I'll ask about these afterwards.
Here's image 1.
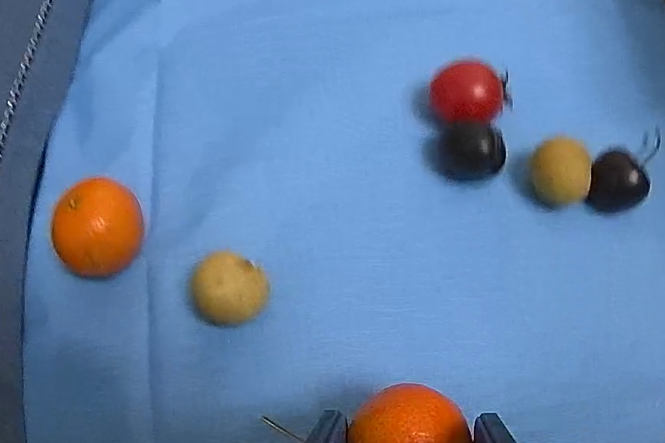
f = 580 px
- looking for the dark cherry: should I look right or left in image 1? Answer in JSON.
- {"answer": "right"}
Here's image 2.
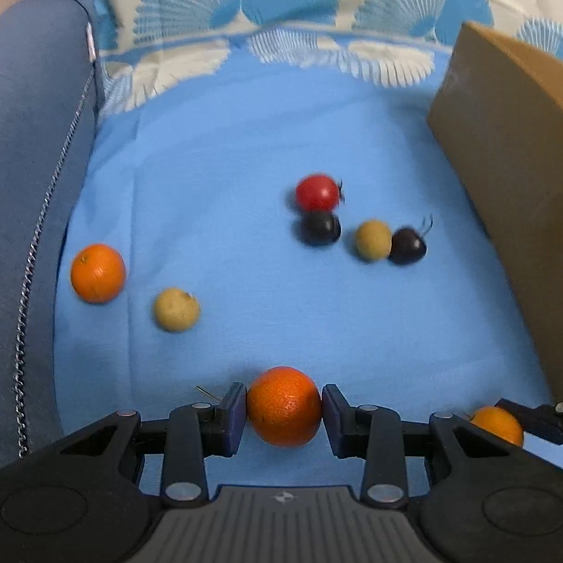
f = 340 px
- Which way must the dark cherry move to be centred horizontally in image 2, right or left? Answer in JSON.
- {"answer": "left"}
